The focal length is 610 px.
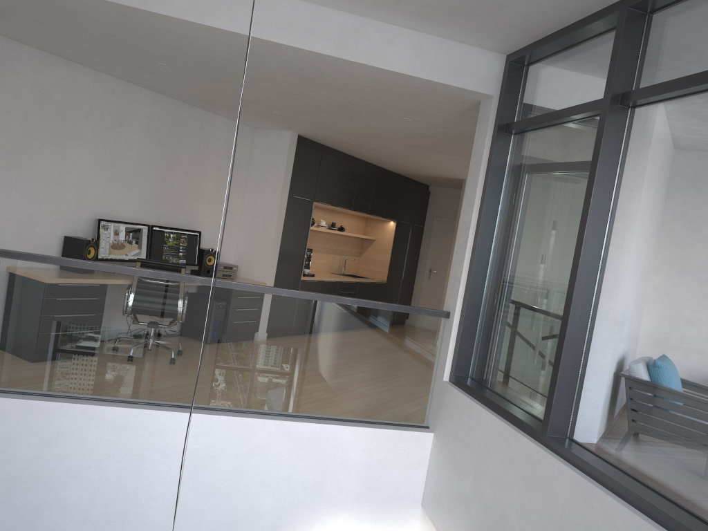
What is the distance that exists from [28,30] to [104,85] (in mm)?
1241

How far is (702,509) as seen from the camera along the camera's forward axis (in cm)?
244

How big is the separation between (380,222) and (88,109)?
5806mm

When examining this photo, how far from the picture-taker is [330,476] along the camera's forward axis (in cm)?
436

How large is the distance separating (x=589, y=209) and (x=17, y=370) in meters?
3.56

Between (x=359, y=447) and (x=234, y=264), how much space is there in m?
4.25

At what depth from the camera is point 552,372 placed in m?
3.32

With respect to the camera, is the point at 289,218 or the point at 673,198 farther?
the point at 289,218

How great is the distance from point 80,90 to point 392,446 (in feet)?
14.3

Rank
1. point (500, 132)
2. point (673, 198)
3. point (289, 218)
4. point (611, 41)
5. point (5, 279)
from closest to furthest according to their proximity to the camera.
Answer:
point (673, 198) → point (611, 41) → point (5, 279) → point (500, 132) → point (289, 218)

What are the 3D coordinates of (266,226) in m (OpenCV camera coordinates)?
(-1.12, -0.50, 7.86)

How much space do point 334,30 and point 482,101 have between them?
49.0 inches

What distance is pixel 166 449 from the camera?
406 centimetres

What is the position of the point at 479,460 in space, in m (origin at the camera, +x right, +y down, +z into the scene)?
(0.79, 1.22, 3.84)

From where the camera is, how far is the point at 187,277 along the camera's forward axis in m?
4.07

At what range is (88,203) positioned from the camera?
612 centimetres

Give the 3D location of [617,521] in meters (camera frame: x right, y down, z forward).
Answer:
(1.13, 1.10, 2.64)

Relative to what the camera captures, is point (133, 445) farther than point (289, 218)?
No

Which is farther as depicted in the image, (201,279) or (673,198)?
(201,279)

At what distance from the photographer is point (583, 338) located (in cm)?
328

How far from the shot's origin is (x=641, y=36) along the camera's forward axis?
3.20 m

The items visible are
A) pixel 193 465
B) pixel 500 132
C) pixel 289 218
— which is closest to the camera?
pixel 193 465

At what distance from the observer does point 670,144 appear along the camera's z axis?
2.90 metres
